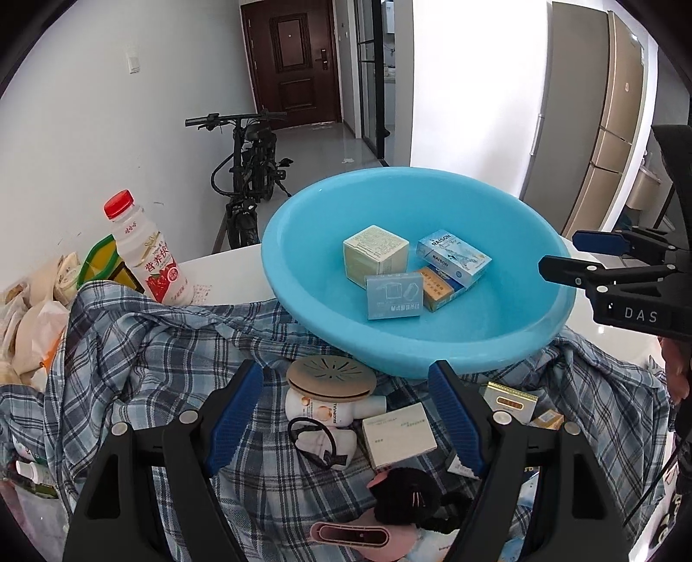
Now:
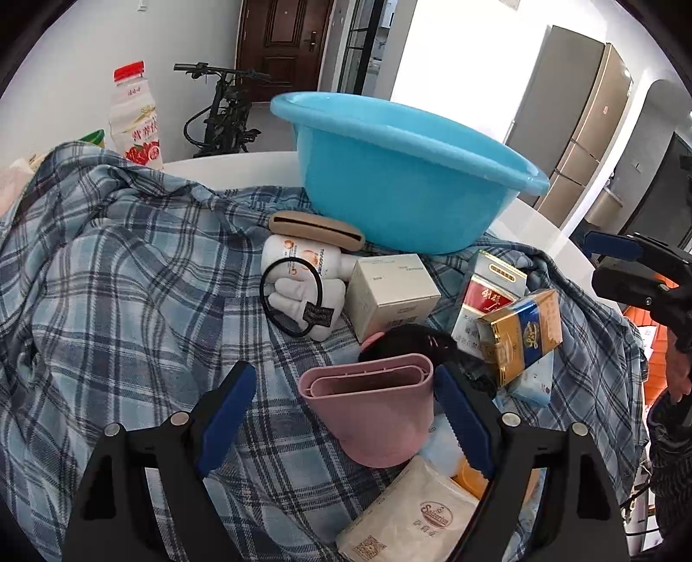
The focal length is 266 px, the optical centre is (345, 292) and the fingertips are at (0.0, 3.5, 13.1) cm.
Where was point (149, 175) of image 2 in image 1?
[172, 318]
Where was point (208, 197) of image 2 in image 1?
[231, 335]
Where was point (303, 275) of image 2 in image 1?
[320, 430]
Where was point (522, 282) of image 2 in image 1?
[531, 406]
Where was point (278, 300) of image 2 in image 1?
[303, 446]
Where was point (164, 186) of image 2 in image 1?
[188, 325]
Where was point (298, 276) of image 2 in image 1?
[316, 429]
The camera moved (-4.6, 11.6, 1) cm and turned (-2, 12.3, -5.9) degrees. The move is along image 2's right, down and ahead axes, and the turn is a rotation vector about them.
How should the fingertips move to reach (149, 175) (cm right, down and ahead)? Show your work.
In image 1: (172, 318)
Lens distortion: too large to triangulate
Estimated depth ≈ 19.5 cm
Right of the camera ≈ -19.8 cm
Down from the camera ≈ -11.8 cm
From the fingertips = (right, down, depth) - fingertips = (-19.8, -11.8, 19.5) - (0.0, 3.5, 13.1) = (-19.8, -15.3, 6.4) cm
Would closing now pinch that exact spot? no
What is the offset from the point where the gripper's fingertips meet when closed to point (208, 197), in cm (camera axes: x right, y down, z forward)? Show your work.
In image 1: (231, 335)
Lens distortion: too large to triangulate
Estimated depth ≈ 22.6 cm
Right of the camera ≈ -13.5 cm
Down from the camera ≈ -9.4 cm
From the fingertips = (right, down, depth) - fingertips = (-13.5, -9.4, 22.6) - (0.0, 3.5, 13.1) = (-13.5, -12.9, 9.5) cm
Would closing now pinch that exact spot? no
